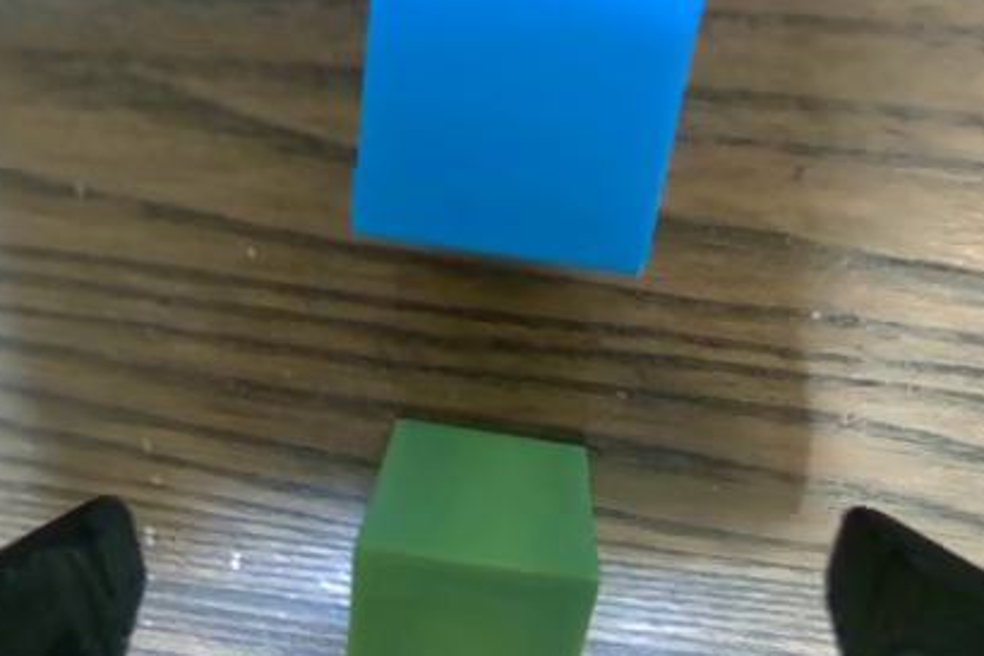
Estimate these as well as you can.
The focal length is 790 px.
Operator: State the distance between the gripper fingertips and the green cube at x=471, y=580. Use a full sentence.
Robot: Distance from the claw tips to the green cube at x=471, y=580 is estimated at 17 mm.
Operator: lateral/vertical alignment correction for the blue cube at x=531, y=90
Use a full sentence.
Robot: Depth aside, aligning with the blue cube at x=531, y=90 needs a move of 4 mm to the right and 59 mm up.
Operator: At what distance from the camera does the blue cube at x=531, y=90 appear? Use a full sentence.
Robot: Looking through the camera, the blue cube at x=531, y=90 is about 65 mm away.
